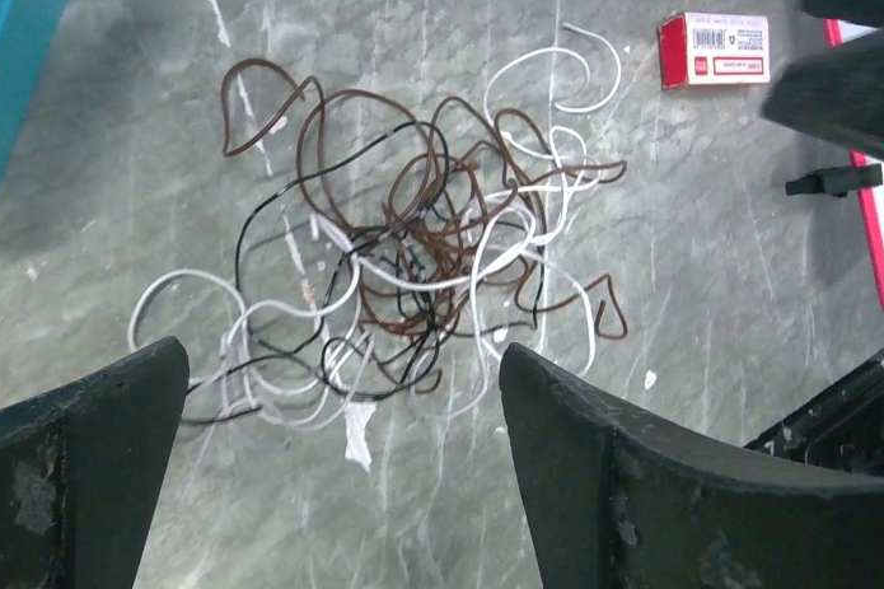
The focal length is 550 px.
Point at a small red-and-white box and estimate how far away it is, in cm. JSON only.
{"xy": [715, 45], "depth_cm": 29.7}
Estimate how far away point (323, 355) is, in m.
0.231
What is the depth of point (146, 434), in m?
0.122
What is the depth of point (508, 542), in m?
0.271
